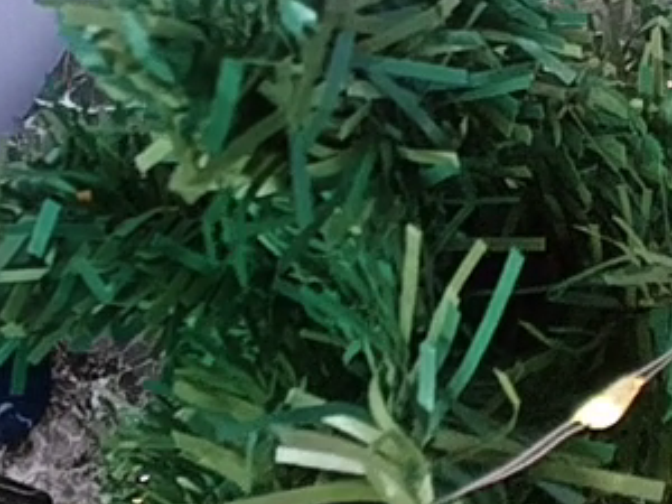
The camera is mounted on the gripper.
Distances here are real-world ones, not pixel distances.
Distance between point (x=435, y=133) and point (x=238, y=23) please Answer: 0.025 meters
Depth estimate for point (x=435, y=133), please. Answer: 0.085 meters
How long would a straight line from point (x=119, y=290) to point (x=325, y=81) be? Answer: 0.044 meters
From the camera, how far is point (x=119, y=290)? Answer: 0.101 meters
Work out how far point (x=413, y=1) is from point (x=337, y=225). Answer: 0.027 meters
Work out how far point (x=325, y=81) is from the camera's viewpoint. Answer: 0.076 meters
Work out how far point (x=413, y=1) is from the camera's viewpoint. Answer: 0.085 meters
